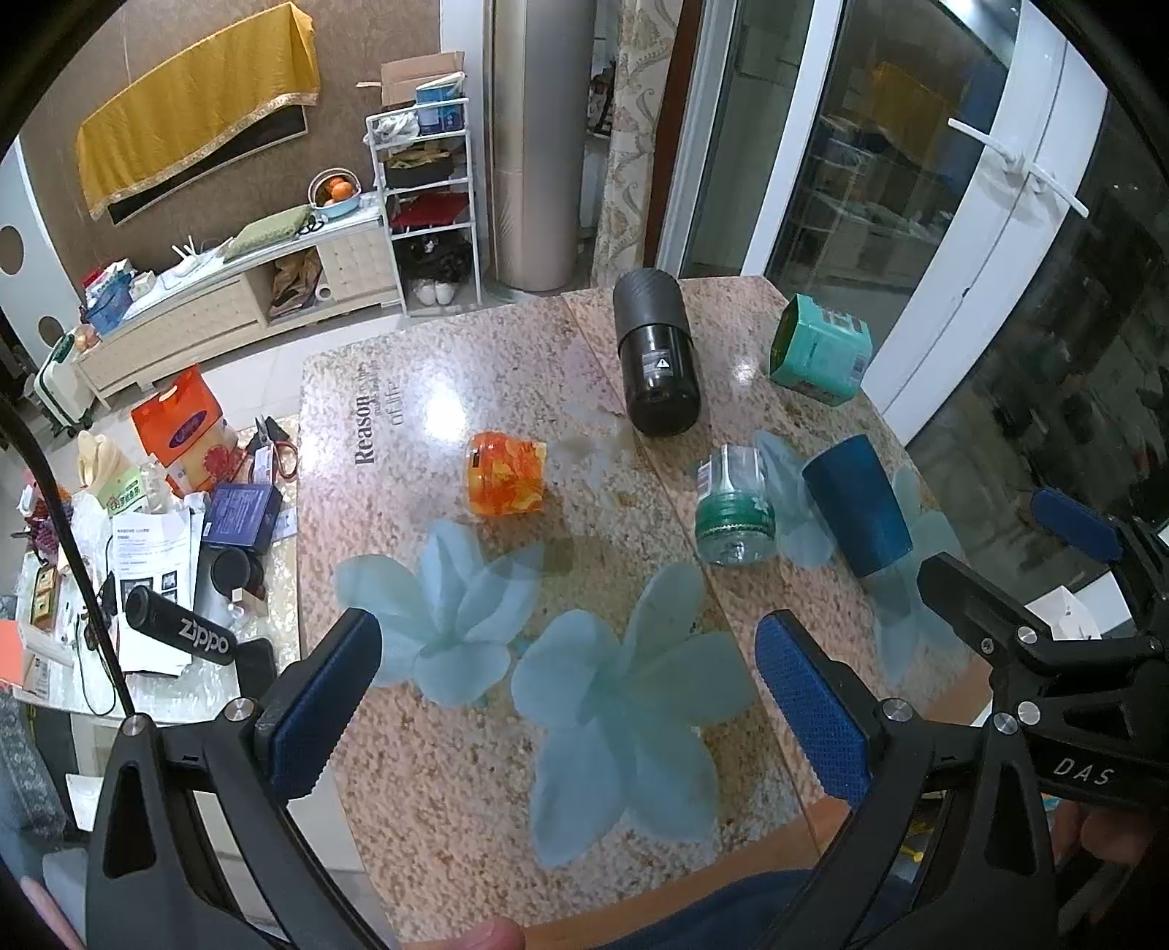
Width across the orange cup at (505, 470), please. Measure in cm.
Looks like 5 cm.
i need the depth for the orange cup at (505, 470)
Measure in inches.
It's roughly 12 in from the lens.
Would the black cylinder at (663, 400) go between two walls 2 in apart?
No.
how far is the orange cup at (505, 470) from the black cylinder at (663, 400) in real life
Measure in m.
It comes to 0.15 m.
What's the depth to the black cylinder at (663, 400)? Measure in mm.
It's roughly 364 mm from the lens.
